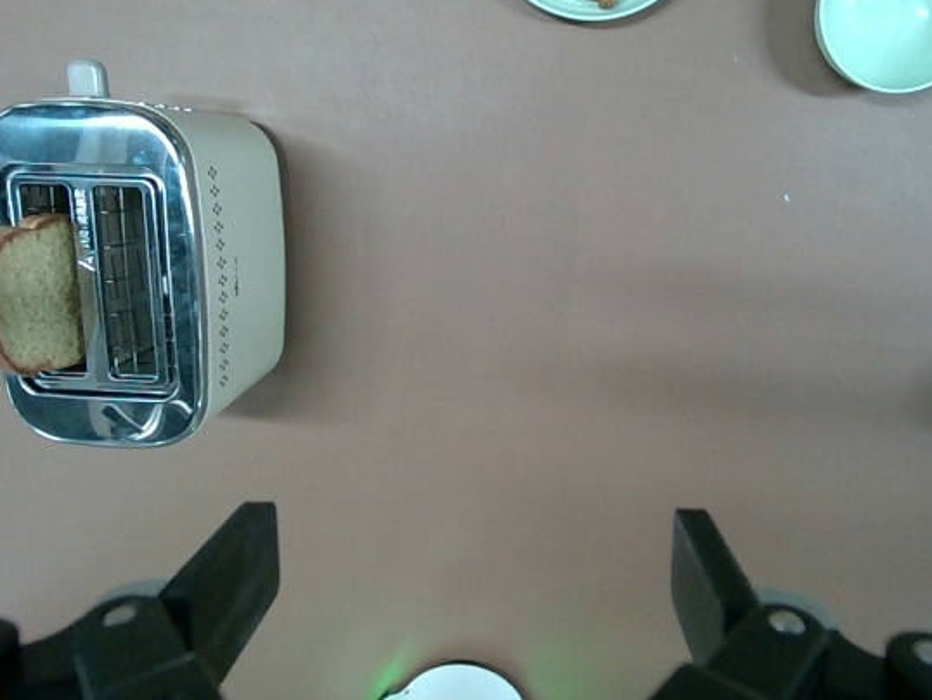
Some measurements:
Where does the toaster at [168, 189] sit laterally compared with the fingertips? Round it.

9 inches left

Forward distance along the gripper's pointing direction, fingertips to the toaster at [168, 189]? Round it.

12 inches

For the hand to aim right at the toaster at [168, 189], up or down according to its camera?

Up

